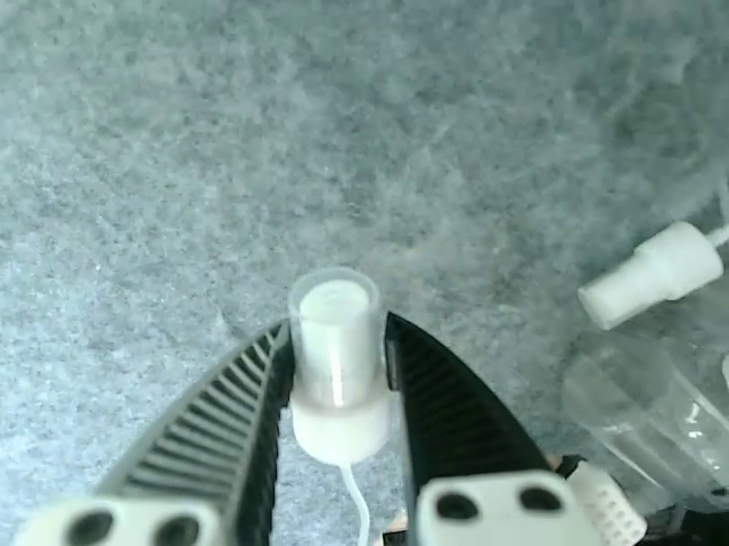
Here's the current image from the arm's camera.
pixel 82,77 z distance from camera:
5.5 inches
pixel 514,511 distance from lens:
2.9 inches
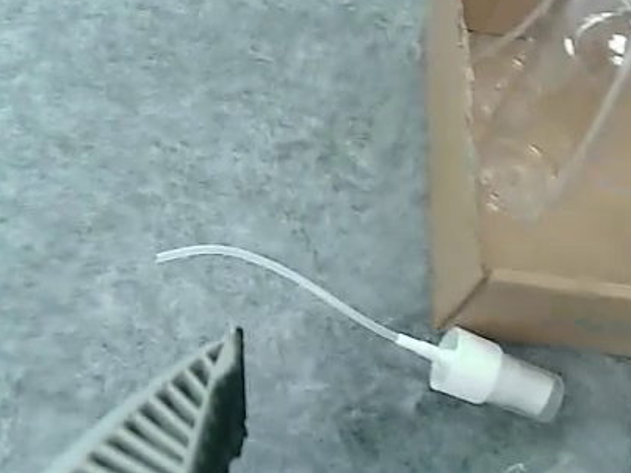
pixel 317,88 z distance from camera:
14.8 inches
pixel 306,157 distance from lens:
13.9 inches
